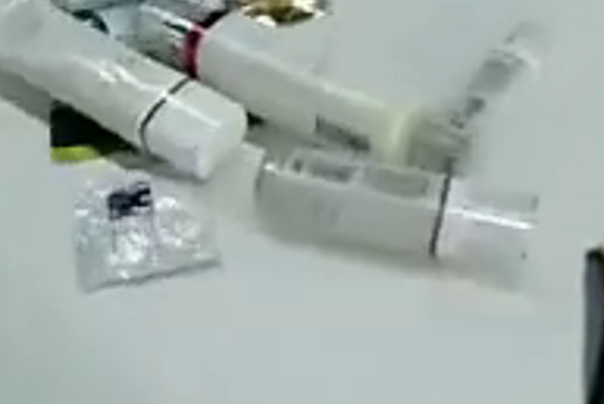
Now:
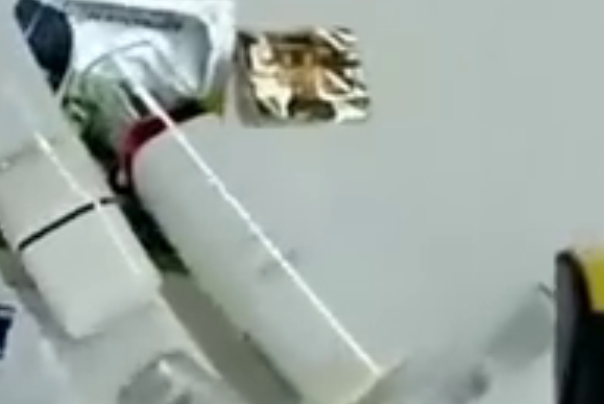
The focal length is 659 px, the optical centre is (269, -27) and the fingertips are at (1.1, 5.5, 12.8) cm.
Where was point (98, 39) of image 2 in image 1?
[122, 15]
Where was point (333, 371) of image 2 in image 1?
[382, 121]
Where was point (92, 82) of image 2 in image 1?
[136, 26]
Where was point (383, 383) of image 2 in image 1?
[417, 114]
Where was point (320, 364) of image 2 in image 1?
[373, 114]
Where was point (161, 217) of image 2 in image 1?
[227, 81]
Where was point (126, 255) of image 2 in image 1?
[218, 103]
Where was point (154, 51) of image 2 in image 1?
[169, 7]
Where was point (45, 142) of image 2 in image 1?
[121, 69]
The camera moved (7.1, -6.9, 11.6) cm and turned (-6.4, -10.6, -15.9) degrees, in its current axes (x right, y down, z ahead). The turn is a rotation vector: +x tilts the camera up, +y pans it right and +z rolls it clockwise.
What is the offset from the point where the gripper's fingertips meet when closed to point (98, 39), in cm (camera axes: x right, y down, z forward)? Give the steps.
In image 1: (122, 15)
Lens distortion: small
Without the rotation = (122, 15) rotated by (6.4, 10.6, 15.9) degrees = (249, -82)
Disparity in x = 249 - 98 = 151 px
Pixels from centre = 249 - 269 = -20 px
Depth = (focal length * move right - pixels from centre * move ahead) / disparity = (659 * 7.1 - (-20) * 11.6) / 151 = (4678.9 - (-232)) / 151 = 4910.9 / 151 = 32.5 cm
Right of the camera ~ -8.7 cm
Down from the camera ~ 3.3 cm
Offset = (right, down, depth) - fingertips = (-8.7, 3.3, 32.5) - (1.1, 5.5, 12.8) = (-9.8, -2.2, 19.7) cm
Between the fingers? no
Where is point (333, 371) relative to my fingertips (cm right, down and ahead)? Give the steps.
In image 1: (382, 121)
Lens distortion: too large to triangulate
Depth ~ 17.5 cm
Right of the camera ~ 2.0 cm
Down from the camera ~ 12.2 cm
Offset = (right, down, depth) - fingertips = (2.0, 12.2, 17.5) - (1.1, 5.5, 12.8) = (0.9, 6.7, 4.7) cm
Between the fingers? no
